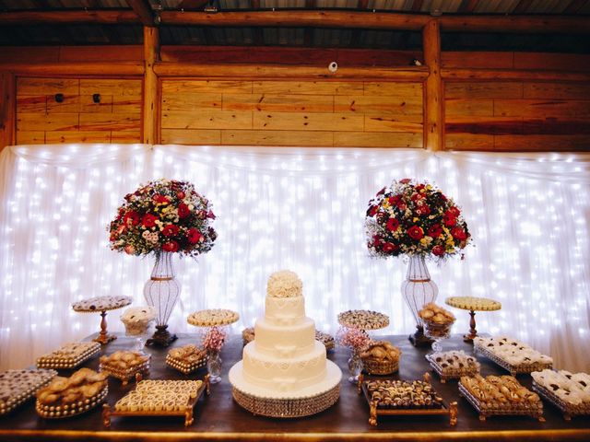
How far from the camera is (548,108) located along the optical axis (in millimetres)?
4016

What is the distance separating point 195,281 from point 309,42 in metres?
3.15

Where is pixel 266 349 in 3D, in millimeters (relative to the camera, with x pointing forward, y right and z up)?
(1819, -151, -690)

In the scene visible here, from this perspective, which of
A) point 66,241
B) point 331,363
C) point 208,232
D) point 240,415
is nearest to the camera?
point 240,415

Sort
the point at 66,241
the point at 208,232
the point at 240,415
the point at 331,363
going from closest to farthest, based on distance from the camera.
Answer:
the point at 240,415
the point at 331,363
the point at 208,232
the point at 66,241

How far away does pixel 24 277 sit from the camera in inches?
145

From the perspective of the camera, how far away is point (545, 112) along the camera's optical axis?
4.01 m

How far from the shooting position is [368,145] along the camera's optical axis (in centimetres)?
392

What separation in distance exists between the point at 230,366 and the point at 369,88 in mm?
3291

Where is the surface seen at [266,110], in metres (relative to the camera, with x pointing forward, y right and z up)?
(3.92, -0.33, 1.28)

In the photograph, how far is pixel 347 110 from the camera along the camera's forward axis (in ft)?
12.9

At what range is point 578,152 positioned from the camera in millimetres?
3959

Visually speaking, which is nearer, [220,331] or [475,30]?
[220,331]

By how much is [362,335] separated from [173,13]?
12.8 feet

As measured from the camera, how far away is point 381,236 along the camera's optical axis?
2633 mm

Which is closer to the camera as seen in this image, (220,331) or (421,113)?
(220,331)

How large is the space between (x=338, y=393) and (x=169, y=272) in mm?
1573

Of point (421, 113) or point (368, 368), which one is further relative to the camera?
point (421, 113)

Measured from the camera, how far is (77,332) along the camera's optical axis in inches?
145

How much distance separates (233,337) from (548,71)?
458 centimetres

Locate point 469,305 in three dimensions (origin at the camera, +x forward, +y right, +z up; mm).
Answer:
(2641, 1361, -657)

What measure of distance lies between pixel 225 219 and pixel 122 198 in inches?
45.8

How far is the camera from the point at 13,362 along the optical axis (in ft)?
11.8
